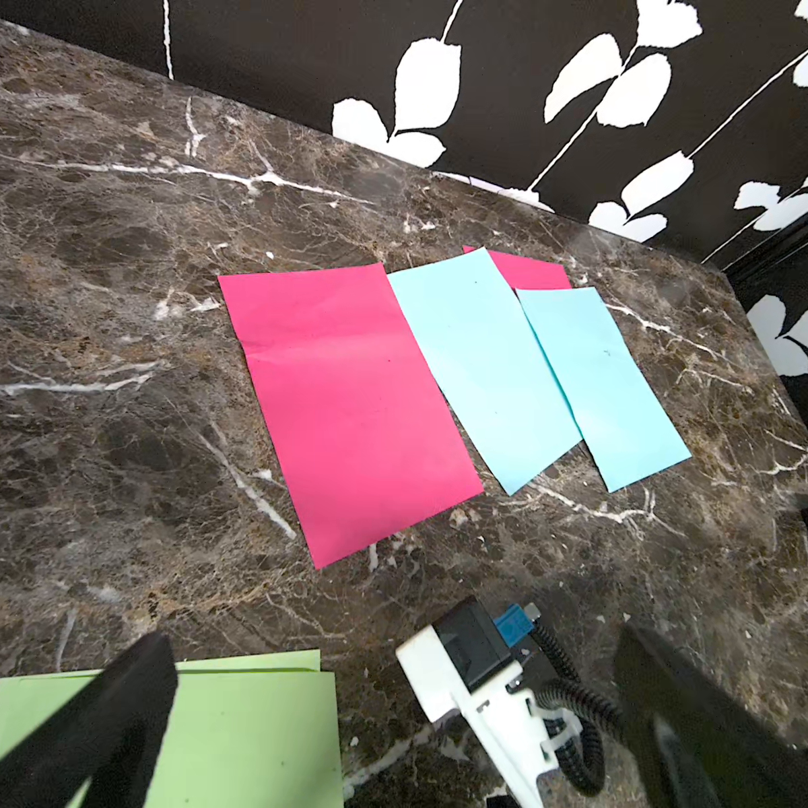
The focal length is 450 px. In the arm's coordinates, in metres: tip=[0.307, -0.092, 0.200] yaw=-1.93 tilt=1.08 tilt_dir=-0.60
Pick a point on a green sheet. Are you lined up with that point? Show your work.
Green sheet: at (250, 738)
Going straight down, the gripper lands at: (244, 677)
Error right in the picture ≈ 0.007 m
Error up in the picture ≈ -0.025 m
Picture right, in the arm's axes = (cos(yaw), sin(yaw)) = (cos(-1.93), sin(-1.93)) = (-0.352, -0.936)
Picture up, in the arm's axes = (-sin(yaw), cos(yaw)) = (0.936, -0.352)
Move = error right * picture right + error up * picture up = 0.007 * (-0.352, -0.936) + (-0.025) * (0.936, -0.352) = (-0.026, 0.002) m
Target = tip + move = (0.307, -0.092) + (-0.026, 0.002) = (0.281, -0.090) m
Length of the move = sqrt((-0.026)^2 + 0.002^2) = 0.026 m
Lined up (within 0.02 m)? 0.026 >= 0.02, so no
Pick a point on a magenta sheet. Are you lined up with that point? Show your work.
Magenta sheet: at (376, 466)
Going straight down, the gripper lands at: (244, 677)
Error right in the picture ≈ 0.071 m
Error up in the picture ≈ 0.123 m
Picture right, in the arm's axes = (cos(yaw), sin(yaw)) = (cos(-1.93), sin(-1.93)) = (-0.352, -0.936)
Picture up, in the arm's axes = (-sin(yaw), cos(yaw)) = (0.936, -0.352)
Move = error right * picture right + error up * picture up = 0.071 * (-0.352, -0.936) + 0.123 * (0.936, -0.352) = (0.090, -0.110) m
Target = tip + move = (0.307, -0.092) + (0.090, -0.110) = (0.397, -0.202) m
Length of the move = sqrt(0.090^2 + (-0.110)^2) = 0.142 m
Lined up (within 0.02 m)? 0.142 >= 0.02, so no
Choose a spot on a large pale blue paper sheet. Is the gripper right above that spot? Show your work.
Large pale blue paper sheet: at (462, 310)
Going straight down, the gripper lands at: (244, 677)
Error right in the picture ≈ 0.155 m
Error up in the picture ≈ 0.289 m
Picture right, in the arm's axes = (cos(yaw), sin(yaw)) = (cos(-1.93), sin(-1.93)) = (-0.352, -0.936)
Picture up, in the arm's axes = (-sin(yaw), cos(yaw)) = (0.936, -0.352)
Move = error right * picture right + error up * picture up = 0.155 * (-0.352, -0.936) + 0.289 * (0.936, -0.352) = (0.216, -0.247) m
Target = tip + move = (0.307, -0.092) + (0.216, -0.247) = (0.523, -0.339) m
Length of the move = sqrt(0.216^2 + (-0.247)^2) = 0.328 m
Lined up (within 0.02 m)? 0.328 >= 0.02, so no
